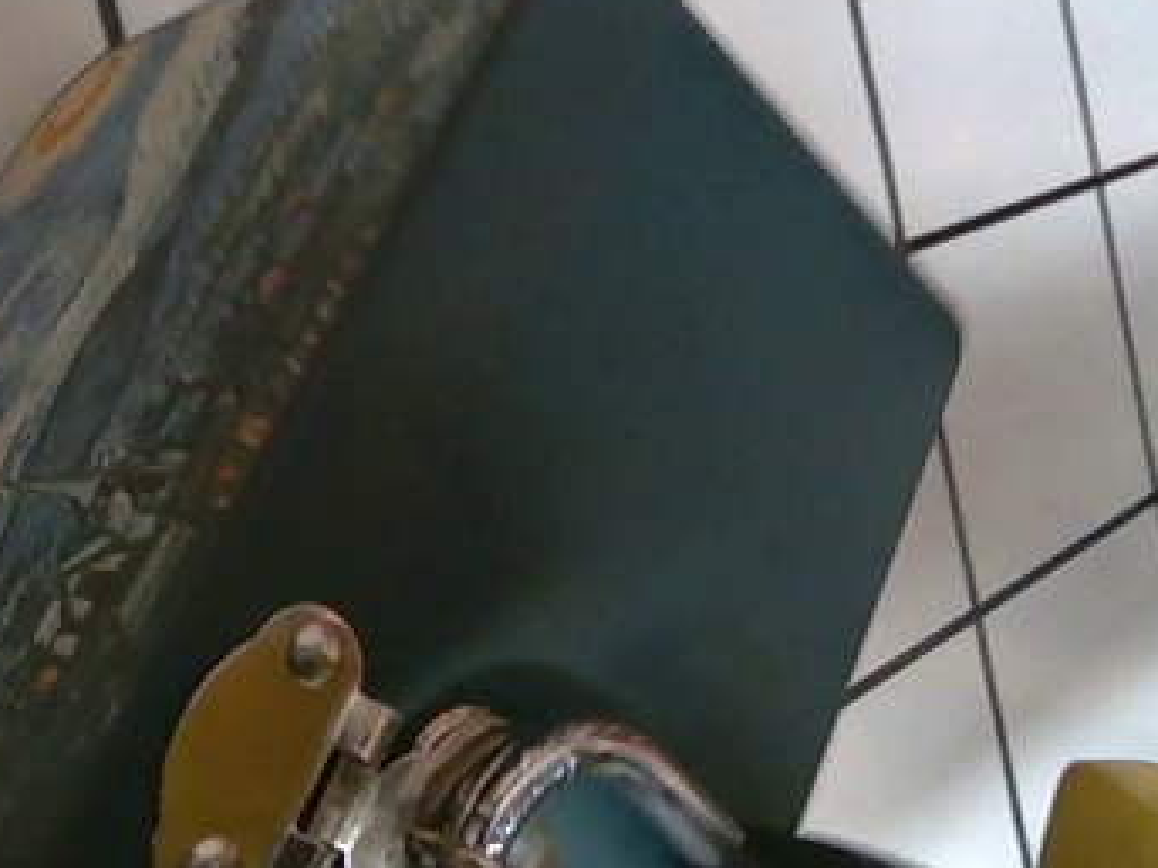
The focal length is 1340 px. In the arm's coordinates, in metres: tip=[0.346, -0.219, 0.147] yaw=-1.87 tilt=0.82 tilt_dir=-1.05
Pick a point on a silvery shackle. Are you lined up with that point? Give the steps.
Silvery shackle: at (609, 748)
Going straight down, the gripper lands at: (388, 803)
Error right in the image ≈ 0.019 m
Error up in the image ≈ 0.003 m
Image right, in the arm's axes = (cos(yaw), sin(yaw)) = (cos(-1.87), sin(-1.87)) = (-0.295, -0.956)
Image up, in the arm's axes = (-sin(yaw), cos(yaw)) = (0.956, -0.295)
Move = error right × image right + error up × image up = 0.019 × (-0.295, -0.956) + 0.003 × (0.956, -0.295) = (-0.003, -0.019) m
Target = tip + move = (0.346, -0.219) + (-0.003, -0.019) = (0.343, -0.238) m
Length of the move = √((-0.003)² + (-0.019)²) = 0.019 m
Lined up (within 0.02 m)? 0.019 < 0.02, so yes
